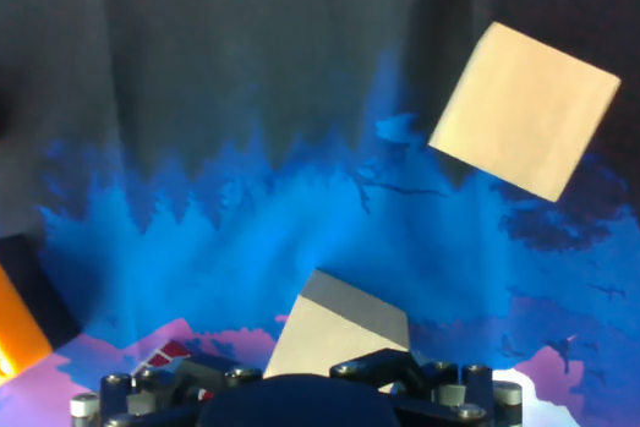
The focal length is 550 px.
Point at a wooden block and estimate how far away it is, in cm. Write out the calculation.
Pixel: (531, 97)
Opposite edges: (460, 80), (588, 143)
Apparent span = sqrt((588 - 460)^2 + (143 - 80)^2) = 143 px
Real span: about 6.2 cm
Distance = focal length * real span / apparent span = 550 * 6.2 / 143 = 23.8 cm
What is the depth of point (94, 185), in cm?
33.7
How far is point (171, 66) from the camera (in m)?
0.324
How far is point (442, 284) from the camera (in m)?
0.315
